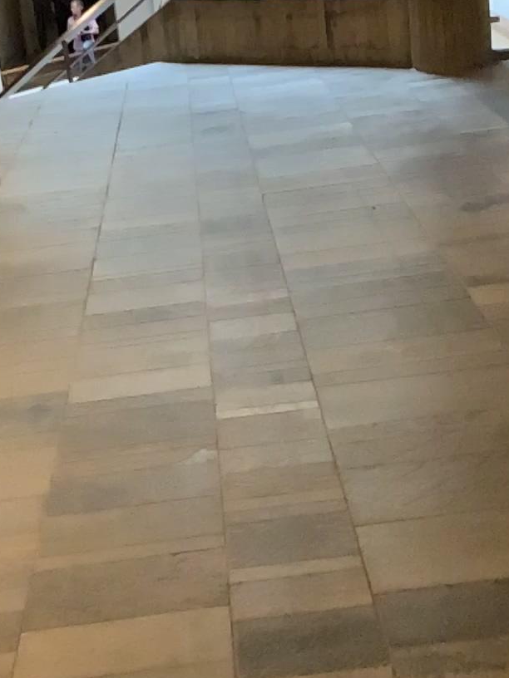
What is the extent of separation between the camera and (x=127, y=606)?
2.94 meters

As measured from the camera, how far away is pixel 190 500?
3385mm

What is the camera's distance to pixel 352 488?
3.35m

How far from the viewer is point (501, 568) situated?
2909 mm

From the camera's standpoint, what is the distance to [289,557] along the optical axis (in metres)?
3.06

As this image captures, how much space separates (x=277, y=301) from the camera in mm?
4714
